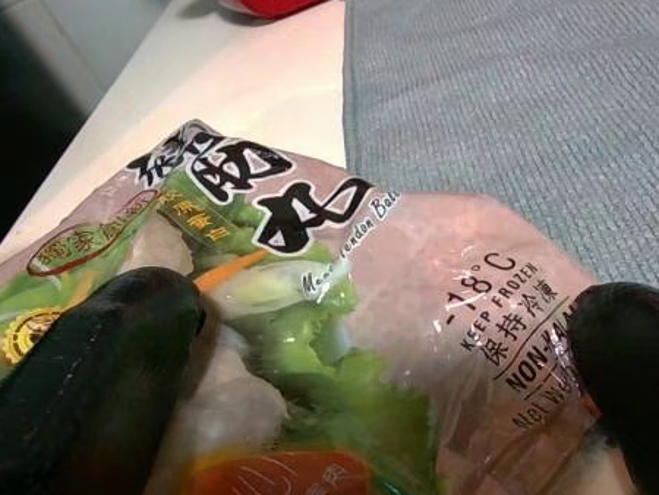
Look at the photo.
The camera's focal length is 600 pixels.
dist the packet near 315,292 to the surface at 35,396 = 0.057 m
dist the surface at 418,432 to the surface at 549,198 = 0.072 m
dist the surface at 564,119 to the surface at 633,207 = 0.041 m
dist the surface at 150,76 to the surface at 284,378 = 0.305 m
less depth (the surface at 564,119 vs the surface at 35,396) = the surface at 35,396
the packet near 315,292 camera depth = 0.112 m
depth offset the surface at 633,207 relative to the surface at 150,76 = -0.238 m
